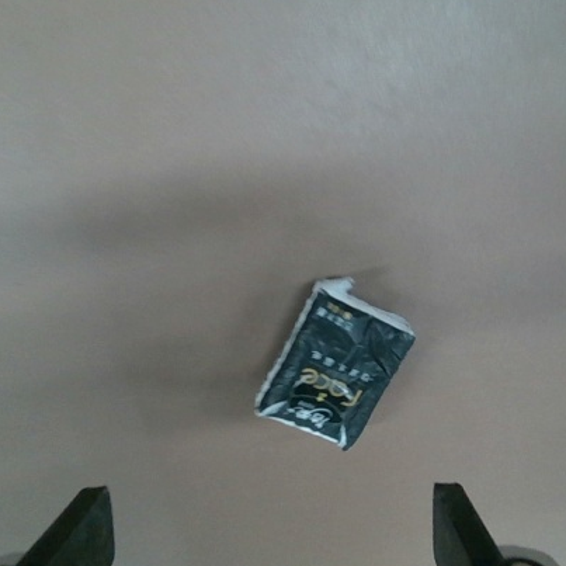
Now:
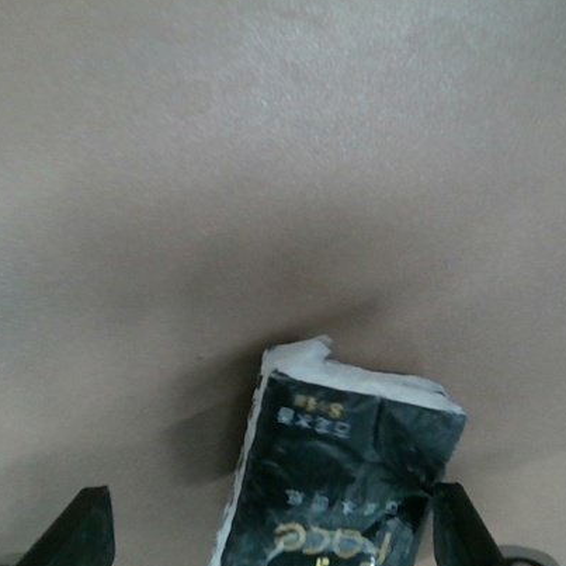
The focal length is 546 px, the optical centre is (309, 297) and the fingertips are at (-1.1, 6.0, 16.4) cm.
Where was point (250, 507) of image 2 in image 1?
[292, 356]
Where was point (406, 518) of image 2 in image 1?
[372, 386]
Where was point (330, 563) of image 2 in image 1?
[327, 397]
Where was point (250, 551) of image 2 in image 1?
[287, 379]
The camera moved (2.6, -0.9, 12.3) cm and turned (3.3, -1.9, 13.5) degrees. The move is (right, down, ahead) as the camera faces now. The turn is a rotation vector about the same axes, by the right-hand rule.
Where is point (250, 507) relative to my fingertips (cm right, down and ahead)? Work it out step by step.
Same point in image 1: (292, 356)
Lens distortion: small
With the camera's turn undone = (292, 356) rotated by (-3.3, 1.9, -13.5) degrees = (328, 388)
Parallax in y = 388 − 507 = -119 px
Pixels from centre = 388 − 297 = 91 px
Depth = (focal length × move down − pixels from centre × move ahead) ÷ parallax = (546 × (-0.9) − 91 × 12.3) ÷ (-119) = (-491.4 − 1119.3) ÷ (-119) = -1610.7 ÷ (-119) = 13.5 cm
Right of the camera = (x − centre x) × depth ÷ focal length = (250 − 309) × 13.5 ÷ 546 = -1.5 cm
Down from the camera = (y − centre y) × depth ÷ focal length = (507 − 297) × 13.5 ÷ 546 = 5.2 cm
From the fingertips = (right, down, depth) − fingertips = (-1.5, 5.2, 13.5) − (-1.1, 6.0, 16.4) = (-0.4, -0.8, -2.9) cm
Between the fingers? maybe
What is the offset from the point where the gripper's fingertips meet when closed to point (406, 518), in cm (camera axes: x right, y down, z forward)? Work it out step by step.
Same point in image 1: (372, 386)
Lens distortion: small
With the camera's turn undone = (372, 386) rotated by (-3.3, 1.9, -13.5) degrees = (414, 399)
Parallax in y = 399 − 518 = -119 px
Pixels from centre = 399 − 297 = 102 px
Depth = (focal length × move down − pixels from centre × move ahead) ÷ parallax = (546 × (-0.9) − 102 × 12.3) ÷ (-119) = (-491.4 − 1254.6) ÷ (-119) = -1746 ÷ (-119) = 14.7 cm
Right of the camera = (x − centre x) × depth ÷ focal length = (406 − 309) × 14.7 ÷ 546 = 2.6 cm
Down from the camera = (y − centre y) × depth ÷ focal length = (518 − 297) × 14.7 ÷ 546 = 5.9 cm
From the fingertips = (right, down, depth) − fingertips = (2.6, 5.9, 14.7) − (-1.1, 6.0, 16.4) = (3.7, -0.1, -1.7) cm
Between the fingers? maybe
